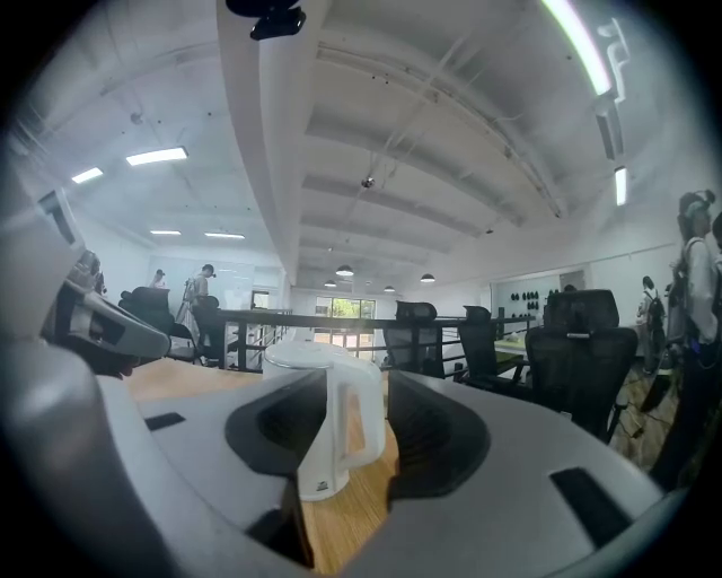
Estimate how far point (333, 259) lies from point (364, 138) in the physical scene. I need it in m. 4.714 meters
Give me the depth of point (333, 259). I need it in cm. 654.2 centimeters
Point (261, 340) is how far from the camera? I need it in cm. 217.1 centimeters
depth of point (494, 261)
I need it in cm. 442.8 centimeters
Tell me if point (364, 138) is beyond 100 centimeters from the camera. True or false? true
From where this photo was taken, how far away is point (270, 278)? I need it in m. 5.095 meters
